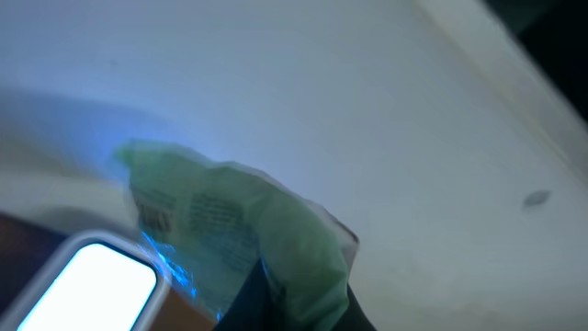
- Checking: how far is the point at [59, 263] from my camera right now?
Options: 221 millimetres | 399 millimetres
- 221 millimetres
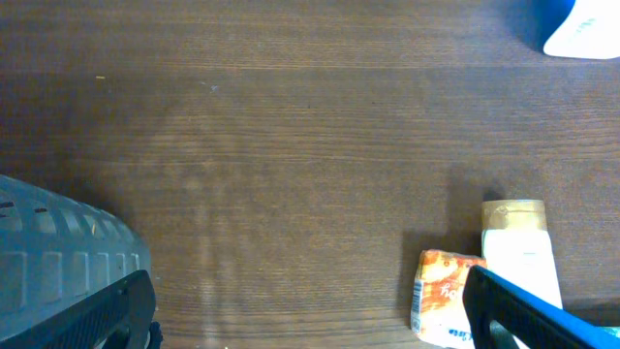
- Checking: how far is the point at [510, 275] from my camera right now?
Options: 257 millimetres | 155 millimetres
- 257 millimetres
